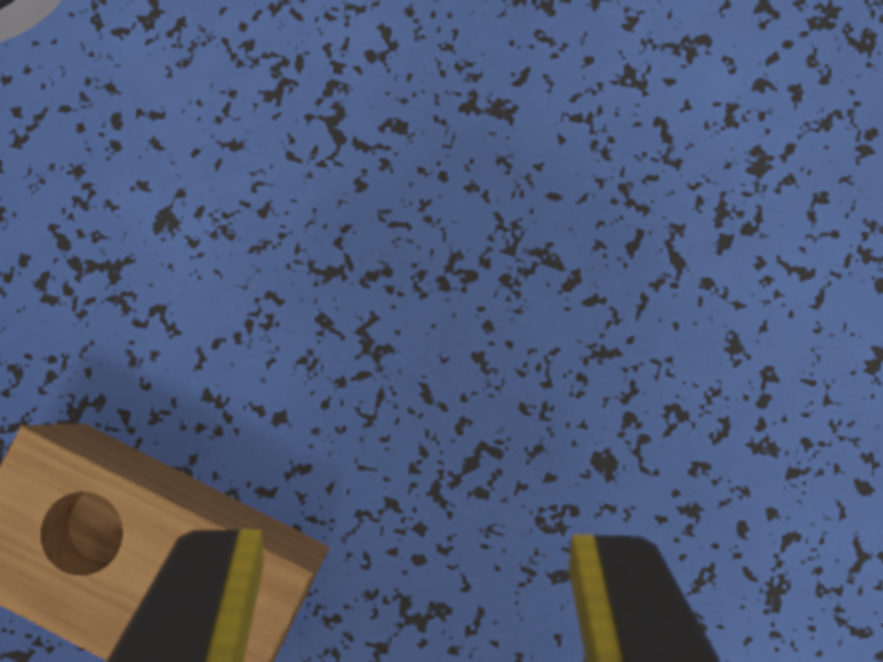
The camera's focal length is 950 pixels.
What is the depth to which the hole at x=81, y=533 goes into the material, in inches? 0.7
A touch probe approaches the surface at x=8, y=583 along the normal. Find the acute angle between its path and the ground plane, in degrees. 90
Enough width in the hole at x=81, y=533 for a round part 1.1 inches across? no
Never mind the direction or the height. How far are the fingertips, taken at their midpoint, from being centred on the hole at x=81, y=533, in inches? 3.0
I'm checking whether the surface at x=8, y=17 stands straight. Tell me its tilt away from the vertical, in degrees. 0
